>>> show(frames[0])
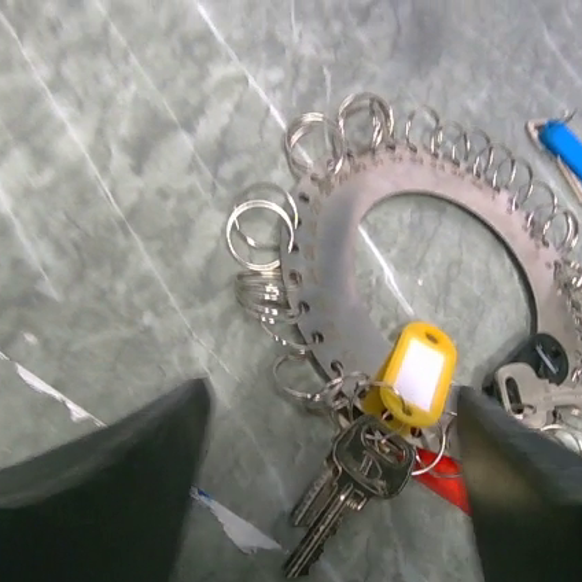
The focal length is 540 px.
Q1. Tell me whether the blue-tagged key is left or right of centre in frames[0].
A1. right

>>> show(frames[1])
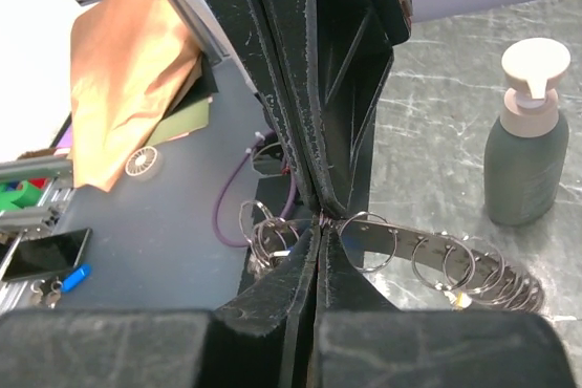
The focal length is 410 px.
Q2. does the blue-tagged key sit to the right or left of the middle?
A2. left

